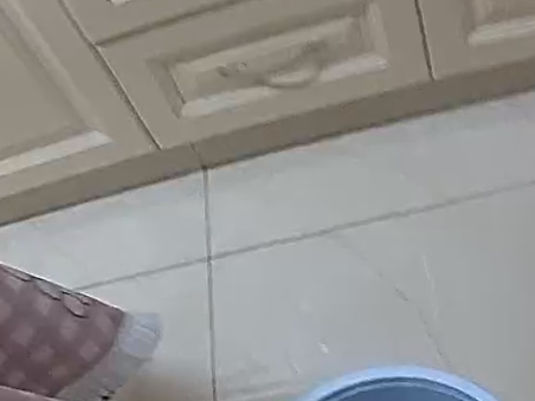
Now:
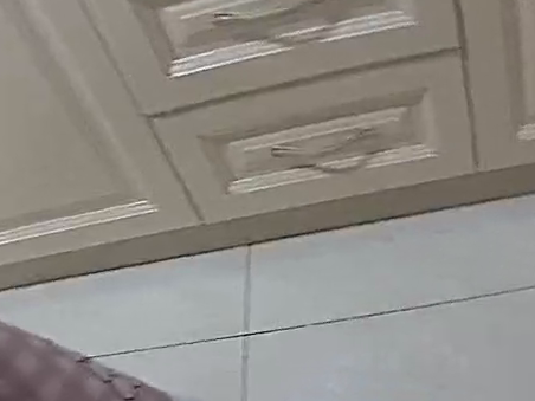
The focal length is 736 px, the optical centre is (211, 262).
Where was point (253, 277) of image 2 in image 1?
[213, 199]
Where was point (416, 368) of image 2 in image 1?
[382, 279]
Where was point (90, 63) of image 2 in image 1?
out of view
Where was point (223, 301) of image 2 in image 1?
[184, 226]
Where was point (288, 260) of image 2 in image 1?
[246, 181]
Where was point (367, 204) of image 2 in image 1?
[322, 118]
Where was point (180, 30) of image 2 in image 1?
out of view
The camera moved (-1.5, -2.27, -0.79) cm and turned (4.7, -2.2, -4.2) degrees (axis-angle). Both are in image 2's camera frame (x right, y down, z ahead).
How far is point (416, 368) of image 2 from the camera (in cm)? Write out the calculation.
Match in image 1: (382, 279)
Lens distortion: too large to triangulate
Depth by eye ≈ 91.2 cm
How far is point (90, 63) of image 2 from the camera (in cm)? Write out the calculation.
Match in image 1: out of view, so can't triangulate
Depth by eye ≈ 84.7 cm
